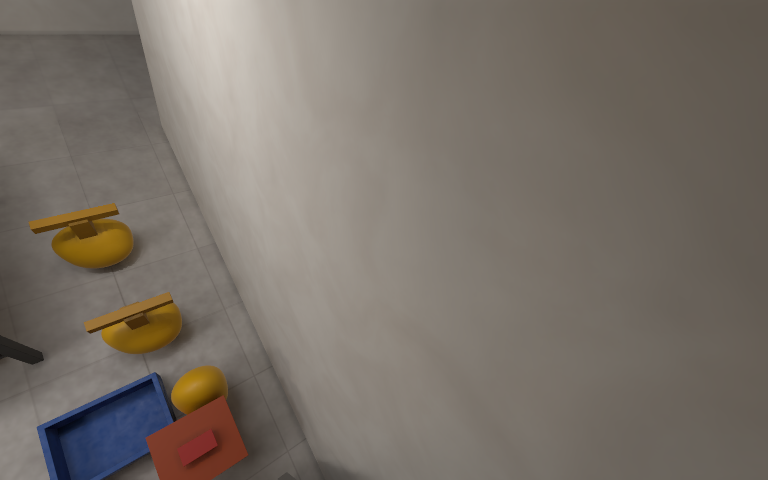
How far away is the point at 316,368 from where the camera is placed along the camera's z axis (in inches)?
64.01

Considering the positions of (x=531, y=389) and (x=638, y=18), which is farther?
(x=531, y=389)

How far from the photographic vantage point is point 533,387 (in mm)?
549

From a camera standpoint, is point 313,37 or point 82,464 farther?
point 82,464

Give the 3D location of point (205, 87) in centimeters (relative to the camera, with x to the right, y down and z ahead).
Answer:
(-82.7, -70.7, 155.8)

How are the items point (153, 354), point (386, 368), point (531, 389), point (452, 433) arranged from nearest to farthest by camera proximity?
point (531, 389), point (452, 433), point (386, 368), point (153, 354)

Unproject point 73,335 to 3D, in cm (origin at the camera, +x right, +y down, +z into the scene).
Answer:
(-217.1, 66.8, 235.0)

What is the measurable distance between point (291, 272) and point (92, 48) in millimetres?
3946

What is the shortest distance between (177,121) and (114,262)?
3.800 ft

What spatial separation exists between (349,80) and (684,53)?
0.529m

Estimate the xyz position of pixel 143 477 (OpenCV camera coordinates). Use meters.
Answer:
(-1.537, 1.518, 2.148)

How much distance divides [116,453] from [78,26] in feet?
13.230

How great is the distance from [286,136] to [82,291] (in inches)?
99.77

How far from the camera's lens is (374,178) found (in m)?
0.714

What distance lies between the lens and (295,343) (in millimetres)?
1807

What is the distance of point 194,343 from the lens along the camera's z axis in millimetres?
2590

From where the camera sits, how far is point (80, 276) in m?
2.525

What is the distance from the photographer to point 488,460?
2.364 feet

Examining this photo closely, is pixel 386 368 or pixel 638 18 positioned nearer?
pixel 638 18

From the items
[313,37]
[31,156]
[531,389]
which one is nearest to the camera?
[531,389]

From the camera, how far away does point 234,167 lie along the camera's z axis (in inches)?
63.56

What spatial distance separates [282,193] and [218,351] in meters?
1.993

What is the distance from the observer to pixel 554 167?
1.332ft
